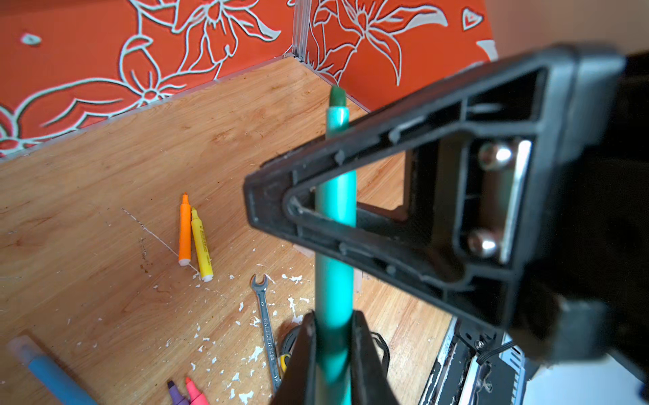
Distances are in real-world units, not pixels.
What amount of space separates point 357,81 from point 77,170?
26.61 inches

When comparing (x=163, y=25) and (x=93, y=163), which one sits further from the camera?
(x=163, y=25)

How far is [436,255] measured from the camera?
0.072 meters

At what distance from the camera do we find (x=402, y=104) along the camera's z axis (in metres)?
0.063

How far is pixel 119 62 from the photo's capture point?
1.442 feet

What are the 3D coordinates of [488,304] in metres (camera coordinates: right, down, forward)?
(0.046, 0.030, 0.066)

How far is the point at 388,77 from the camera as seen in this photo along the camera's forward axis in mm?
643

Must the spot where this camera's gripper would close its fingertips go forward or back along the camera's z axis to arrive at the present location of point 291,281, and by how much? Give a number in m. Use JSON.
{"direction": "forward", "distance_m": 0.274}

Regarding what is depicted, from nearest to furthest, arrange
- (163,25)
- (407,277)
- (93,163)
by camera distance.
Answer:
(407,277) → (93,163) → (163,25)

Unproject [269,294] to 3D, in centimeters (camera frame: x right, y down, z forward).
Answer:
(-9.3, 14.4, 35.1)

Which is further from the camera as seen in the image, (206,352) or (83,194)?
(83,194)

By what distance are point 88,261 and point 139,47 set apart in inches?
15.14

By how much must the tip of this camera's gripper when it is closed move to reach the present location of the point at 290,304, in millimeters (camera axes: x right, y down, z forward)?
(-61, 107, 256)

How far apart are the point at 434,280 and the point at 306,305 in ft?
1.073

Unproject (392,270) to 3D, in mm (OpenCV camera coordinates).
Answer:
(19, 21, 68)

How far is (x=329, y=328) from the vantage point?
0.082 metres

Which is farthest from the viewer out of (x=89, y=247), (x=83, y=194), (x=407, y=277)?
(x=83, y=194)

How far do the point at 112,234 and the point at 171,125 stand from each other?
23.3cm

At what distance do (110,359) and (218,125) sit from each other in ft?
1.330

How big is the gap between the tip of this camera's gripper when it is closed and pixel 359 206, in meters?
0.048

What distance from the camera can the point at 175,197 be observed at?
1.313 feet

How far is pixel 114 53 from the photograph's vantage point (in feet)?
1.396

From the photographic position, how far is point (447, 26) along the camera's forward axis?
1.637 feet

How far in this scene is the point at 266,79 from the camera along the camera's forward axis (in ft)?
2.066

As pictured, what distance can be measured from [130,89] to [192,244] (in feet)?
1.190

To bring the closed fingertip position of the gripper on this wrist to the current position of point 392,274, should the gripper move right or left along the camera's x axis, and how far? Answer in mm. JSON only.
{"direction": "right", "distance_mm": 20}

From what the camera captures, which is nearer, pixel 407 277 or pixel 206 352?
pixel 407 277
